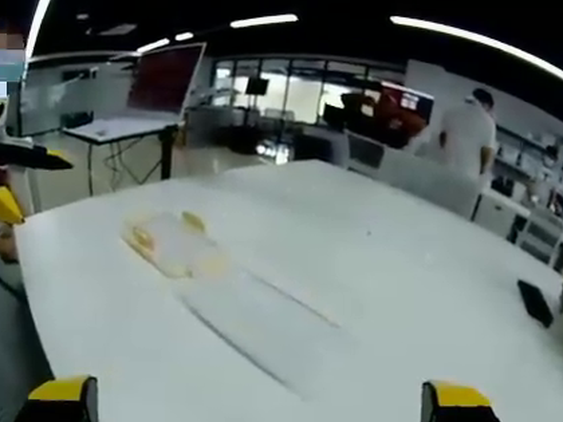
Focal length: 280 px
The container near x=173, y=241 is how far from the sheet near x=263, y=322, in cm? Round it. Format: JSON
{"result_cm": 21}
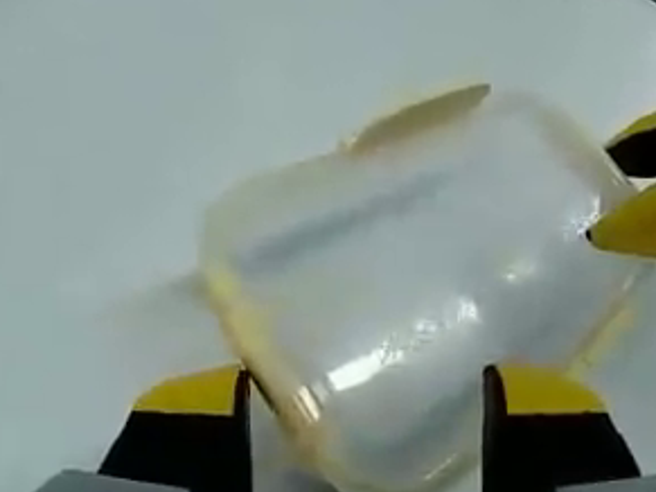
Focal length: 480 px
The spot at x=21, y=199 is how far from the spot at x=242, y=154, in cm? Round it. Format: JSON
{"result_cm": 11}
